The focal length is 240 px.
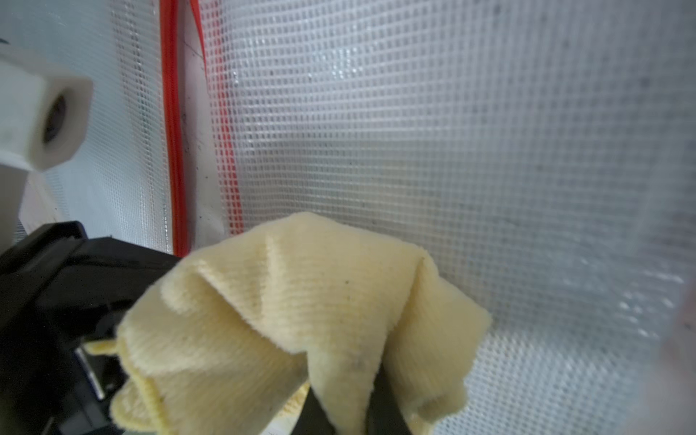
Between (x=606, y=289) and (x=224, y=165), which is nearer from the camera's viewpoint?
(x=606, y=289)

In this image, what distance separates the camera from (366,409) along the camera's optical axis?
2.57 inches

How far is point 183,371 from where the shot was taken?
0.070 m

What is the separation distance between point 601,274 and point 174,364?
0.424 ft

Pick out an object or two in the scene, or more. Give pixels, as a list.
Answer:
- crumpled yellow cloth (301,309)

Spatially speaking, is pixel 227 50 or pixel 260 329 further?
pixel 227 50

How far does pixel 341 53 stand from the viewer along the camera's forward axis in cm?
8.9

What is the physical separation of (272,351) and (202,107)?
0.399ft

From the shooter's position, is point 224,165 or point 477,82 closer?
point 477,82

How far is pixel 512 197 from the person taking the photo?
7.9 cm

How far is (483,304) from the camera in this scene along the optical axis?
0.310 feet

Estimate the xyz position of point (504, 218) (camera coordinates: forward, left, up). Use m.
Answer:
(0.082, -0.054, -0.001)

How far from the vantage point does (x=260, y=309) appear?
0.074 m

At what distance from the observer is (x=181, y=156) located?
15.3 cm

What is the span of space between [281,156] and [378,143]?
0.049 metres

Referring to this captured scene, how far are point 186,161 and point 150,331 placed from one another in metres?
0.115

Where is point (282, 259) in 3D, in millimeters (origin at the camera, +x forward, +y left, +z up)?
(74, 19, -13)

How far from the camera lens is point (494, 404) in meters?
0.106
